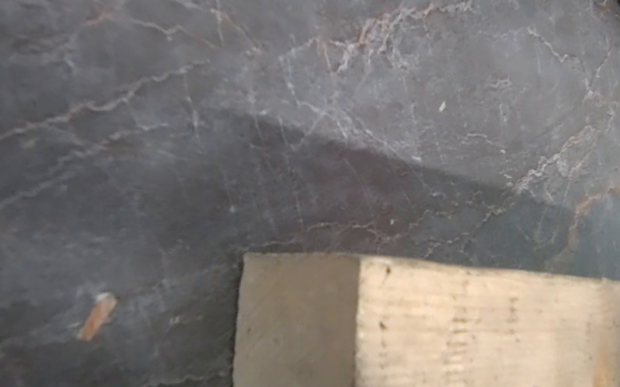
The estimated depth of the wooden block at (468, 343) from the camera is 106 millimeters.
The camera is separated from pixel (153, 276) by 107 millimeters.
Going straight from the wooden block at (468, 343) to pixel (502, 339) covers 13 millimeters.
